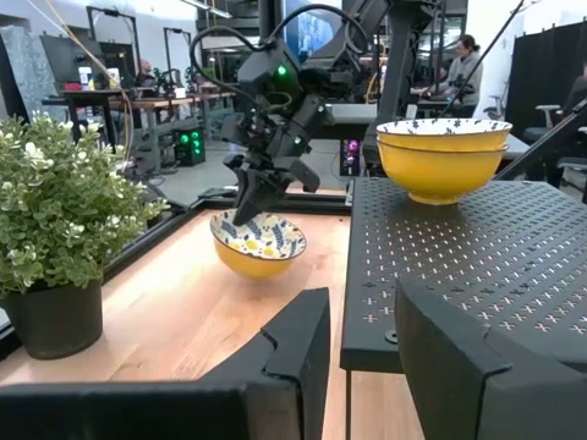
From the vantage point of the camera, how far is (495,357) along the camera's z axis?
59 millimetres

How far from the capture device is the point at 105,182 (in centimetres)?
32.4

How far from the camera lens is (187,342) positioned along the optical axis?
40.0 centimetres

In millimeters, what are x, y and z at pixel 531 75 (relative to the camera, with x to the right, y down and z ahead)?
(2159, -1316, 3432)

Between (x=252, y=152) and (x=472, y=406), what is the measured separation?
19.41 inches

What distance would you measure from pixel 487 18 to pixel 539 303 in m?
4.245

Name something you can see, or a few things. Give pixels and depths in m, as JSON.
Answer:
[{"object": "bowl", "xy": [257, 242], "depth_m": 0.539}]

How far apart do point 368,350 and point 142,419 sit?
0.152 metres

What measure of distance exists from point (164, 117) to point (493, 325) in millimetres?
4371

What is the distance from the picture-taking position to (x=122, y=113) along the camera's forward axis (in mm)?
3512

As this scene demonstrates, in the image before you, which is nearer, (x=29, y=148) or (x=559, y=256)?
(x=559, y=256)

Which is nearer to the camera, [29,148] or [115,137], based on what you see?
[29,148]

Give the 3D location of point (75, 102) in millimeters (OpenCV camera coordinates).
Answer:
(-1723, -935, 3255)

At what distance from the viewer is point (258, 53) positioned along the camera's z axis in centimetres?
50.2

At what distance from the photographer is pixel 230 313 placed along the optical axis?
44.4 cm

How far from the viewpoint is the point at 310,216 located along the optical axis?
734mm

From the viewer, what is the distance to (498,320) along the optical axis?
0.189 m

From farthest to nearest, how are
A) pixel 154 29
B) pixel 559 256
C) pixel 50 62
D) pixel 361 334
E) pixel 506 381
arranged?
pixel 154 29
pixel 50 62
pixel 559 256
pixel 361 334
pixel 506 381
